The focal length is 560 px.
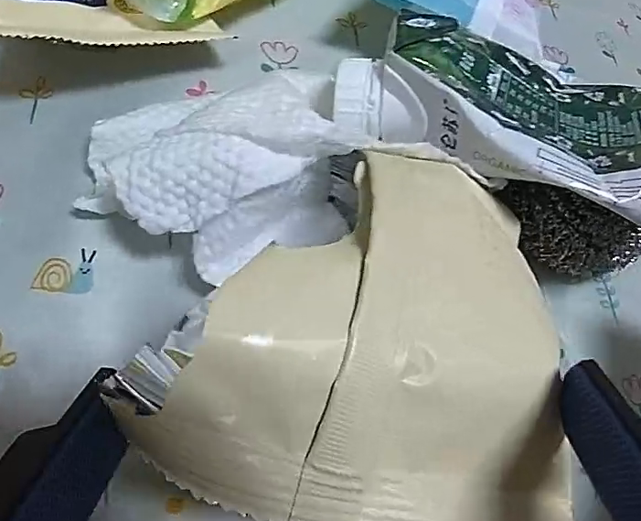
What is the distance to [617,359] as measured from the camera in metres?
0.195

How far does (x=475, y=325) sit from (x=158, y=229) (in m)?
0.094

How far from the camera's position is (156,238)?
173 millimetres

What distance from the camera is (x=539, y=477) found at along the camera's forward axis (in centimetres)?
11.4

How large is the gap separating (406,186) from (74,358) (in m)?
0.105

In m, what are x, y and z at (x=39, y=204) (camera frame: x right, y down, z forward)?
(-0.092, -0.016, 0.167)

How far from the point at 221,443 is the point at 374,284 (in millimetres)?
46

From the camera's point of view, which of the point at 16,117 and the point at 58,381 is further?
the point at 16,117

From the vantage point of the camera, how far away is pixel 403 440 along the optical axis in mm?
109

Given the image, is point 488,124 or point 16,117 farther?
point 16,117

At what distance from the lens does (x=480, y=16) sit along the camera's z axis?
0.653ft

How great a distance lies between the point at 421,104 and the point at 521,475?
9.9cm

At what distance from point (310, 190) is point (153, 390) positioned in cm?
8.0

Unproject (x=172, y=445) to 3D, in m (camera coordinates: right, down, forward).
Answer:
(-0.030, 0.038, 0.107)

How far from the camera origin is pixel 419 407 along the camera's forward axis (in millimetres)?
108

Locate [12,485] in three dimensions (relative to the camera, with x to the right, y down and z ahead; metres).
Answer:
(-0.048, 0.036, 0.074)

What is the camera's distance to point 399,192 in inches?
5.39

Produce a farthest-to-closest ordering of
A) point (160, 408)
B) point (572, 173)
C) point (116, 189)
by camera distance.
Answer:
1. point (116, 189)
2. point (572, 173)
3. point (160, 408)

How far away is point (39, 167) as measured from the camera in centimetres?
17.2

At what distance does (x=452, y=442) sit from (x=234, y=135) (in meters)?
0.102

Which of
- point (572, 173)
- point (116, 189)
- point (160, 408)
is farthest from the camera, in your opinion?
point (116, 189)

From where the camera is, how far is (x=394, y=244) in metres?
0.126

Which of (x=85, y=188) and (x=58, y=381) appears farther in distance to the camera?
(x=85, y=188)
